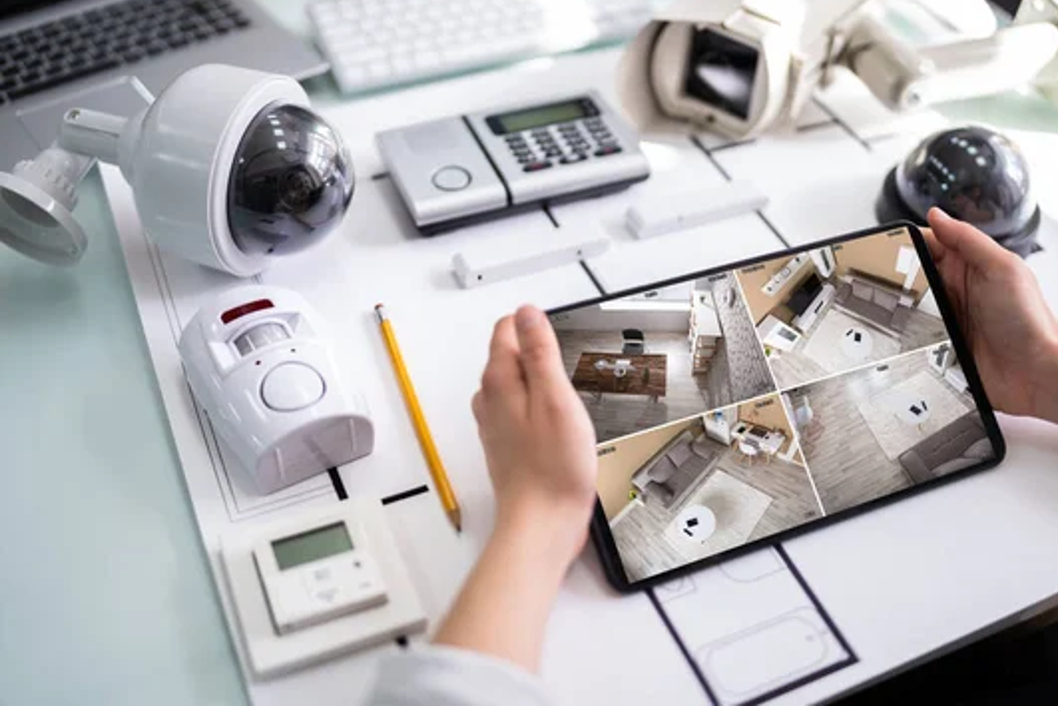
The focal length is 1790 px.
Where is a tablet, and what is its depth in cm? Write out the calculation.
Location: (770, 399)
Edges: (598, 455), (961, 340)
Span in pixels = sqrt((961 - 598)^2 + (455 - 340)^2) = 381 px
Actual span: about 23.5 cm
Distance = focal length * actual span / span in pixels = 1790 * 23.5 / 381 = 110.4 cm
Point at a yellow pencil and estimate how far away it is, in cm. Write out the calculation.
Location: (419, 421)
Edges: (377, 306), (459, 529)
Span in pixels = sqrt((459 - 377)^2 + (529 - 306)^2) = 238 px
Actual span: about 14.6 cm
Distance = focal length * actual span / span in pixels = 1790 * 14.6 / 238 = 109.8 cm
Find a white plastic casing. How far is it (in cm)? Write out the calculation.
Location: (273, 387)
Edges: (214, 302), (329, 467)
Span in pixels = sqrt((329 - 214)^2 + (467 - 302)^2) = 201 px
Actual span: about 12.2 cm
Distance = focal length * actual span / span in pixels = 1790 * 12.2 / 201 = 108.6 cm
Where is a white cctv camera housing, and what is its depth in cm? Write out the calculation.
Location: (226, 166)
Edges: (62, 126), (351, 196)
Span in pixels = sqrt((351 - 62)^2 + (196 - 126)^2) = 297 px
Actual span: about 19.3 cm
Distance = focal length * actual span / span in pixels = 1790 * 19.3 / 297 = 116.3 cm
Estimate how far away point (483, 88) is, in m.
1.41
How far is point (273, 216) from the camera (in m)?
1.17
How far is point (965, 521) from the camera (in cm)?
107.9
